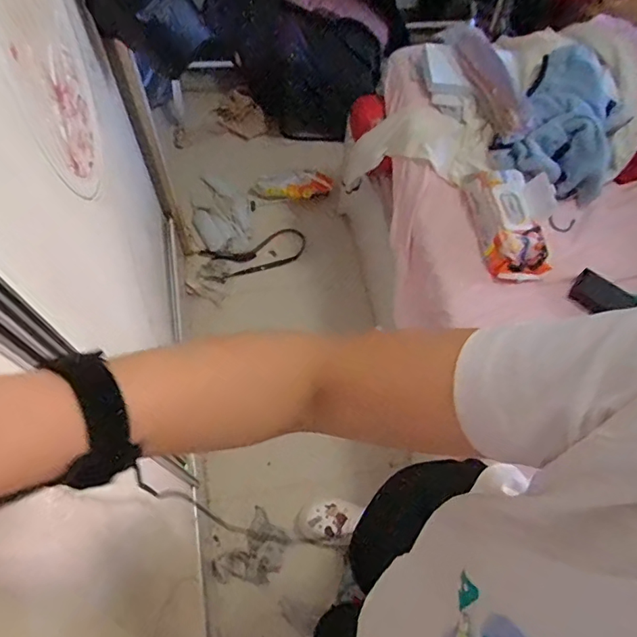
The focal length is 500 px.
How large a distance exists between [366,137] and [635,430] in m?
1.14

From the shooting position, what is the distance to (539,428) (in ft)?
0.75

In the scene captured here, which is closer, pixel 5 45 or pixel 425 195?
pixel 5 45

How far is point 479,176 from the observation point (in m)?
1.08

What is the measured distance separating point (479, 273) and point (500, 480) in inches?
32.08

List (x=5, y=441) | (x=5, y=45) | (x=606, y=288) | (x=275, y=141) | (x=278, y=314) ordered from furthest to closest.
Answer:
(x=275, y=141) → (x=278, y=314) → (x=606, y=288) → (x=5, y=45) → (x=5, y=441)

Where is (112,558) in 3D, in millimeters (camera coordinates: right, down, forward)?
(-226, 263, 554)

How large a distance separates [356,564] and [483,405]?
1.816ft

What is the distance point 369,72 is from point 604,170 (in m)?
0.84

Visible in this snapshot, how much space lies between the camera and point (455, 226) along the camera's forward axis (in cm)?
105.5

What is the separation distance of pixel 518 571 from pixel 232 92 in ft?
6.77

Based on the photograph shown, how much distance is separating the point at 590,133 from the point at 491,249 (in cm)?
41.0

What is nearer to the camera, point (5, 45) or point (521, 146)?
point (5, 45)

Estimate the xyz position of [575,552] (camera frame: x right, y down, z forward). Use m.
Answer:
(0.107, 0.098, 0.211)

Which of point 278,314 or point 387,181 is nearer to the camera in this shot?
point 387,181

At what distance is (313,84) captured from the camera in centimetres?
184.4

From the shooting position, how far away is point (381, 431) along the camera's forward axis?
31.7 cm

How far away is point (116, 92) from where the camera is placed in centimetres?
103.1

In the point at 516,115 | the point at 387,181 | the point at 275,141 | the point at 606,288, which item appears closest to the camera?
the point at 606,288

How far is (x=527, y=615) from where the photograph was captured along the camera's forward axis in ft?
0.75

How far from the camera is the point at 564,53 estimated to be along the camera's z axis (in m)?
1.15

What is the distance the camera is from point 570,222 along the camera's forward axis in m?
1.12

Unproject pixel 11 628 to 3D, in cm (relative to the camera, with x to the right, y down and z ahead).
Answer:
(-20.8, 21.0, 34.2)
